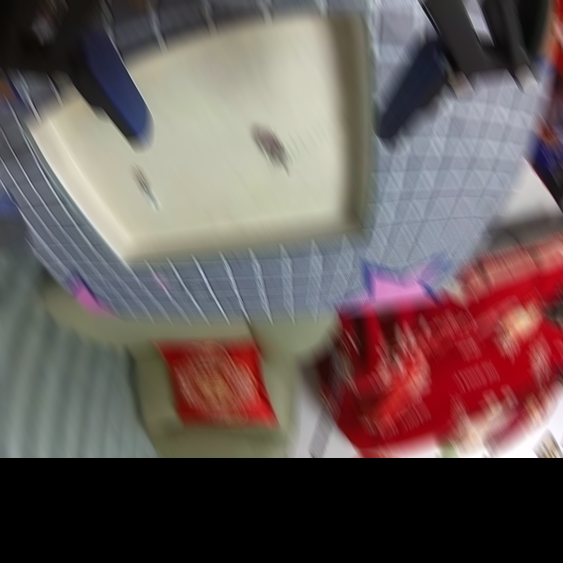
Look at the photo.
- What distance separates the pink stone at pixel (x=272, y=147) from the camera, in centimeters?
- 21.8 centimetres.
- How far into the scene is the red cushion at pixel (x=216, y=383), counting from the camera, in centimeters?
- 86.6 centimetres.
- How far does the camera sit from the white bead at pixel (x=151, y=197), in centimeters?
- 24.9 centimetres.
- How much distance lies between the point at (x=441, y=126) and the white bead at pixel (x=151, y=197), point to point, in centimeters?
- 29.2 centimetres.
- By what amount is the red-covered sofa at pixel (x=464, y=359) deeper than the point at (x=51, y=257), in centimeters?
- 78.3 centimetres.
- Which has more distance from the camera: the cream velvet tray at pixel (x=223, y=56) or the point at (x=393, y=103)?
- The cream velvet tray at pixel (x=223, y=56).
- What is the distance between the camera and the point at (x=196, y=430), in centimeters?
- 92.4 centimetres.
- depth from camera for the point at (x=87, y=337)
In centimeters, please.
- 76.6 centimetres.
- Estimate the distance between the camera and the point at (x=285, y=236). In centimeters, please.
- 28.5 centimetres.
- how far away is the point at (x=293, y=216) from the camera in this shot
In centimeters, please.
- 28.4 centimetres.
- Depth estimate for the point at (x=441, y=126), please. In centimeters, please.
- 20.9 centimetres.
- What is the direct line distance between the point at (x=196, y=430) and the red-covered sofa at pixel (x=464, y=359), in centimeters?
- 141.4 centimetres.
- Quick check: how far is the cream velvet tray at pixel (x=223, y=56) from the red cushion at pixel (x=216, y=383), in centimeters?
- 100.9 centimetres.
